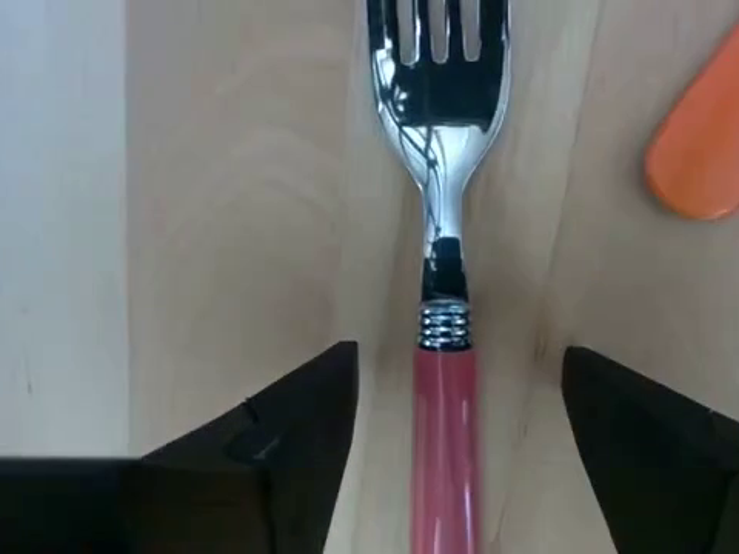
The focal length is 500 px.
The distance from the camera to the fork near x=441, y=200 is 9.2cm.
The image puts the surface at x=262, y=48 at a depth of 9.5cm.
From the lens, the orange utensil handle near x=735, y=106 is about 8.3cm away.
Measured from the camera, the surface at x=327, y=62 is 9.4cm away.
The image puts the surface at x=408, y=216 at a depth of 9.7cm.
